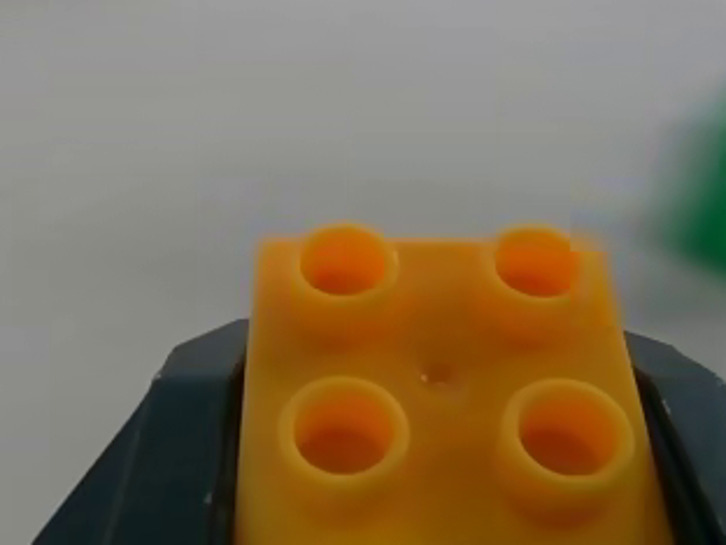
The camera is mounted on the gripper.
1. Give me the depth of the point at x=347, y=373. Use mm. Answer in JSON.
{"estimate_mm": 75}
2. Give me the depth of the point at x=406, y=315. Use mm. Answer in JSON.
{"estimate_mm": 79}
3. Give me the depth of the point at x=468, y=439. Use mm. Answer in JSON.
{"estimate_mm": 71}
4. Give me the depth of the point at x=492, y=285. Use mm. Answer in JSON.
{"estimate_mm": 78}
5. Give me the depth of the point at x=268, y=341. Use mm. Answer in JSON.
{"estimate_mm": 77}
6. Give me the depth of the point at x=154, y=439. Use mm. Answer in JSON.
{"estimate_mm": 71}
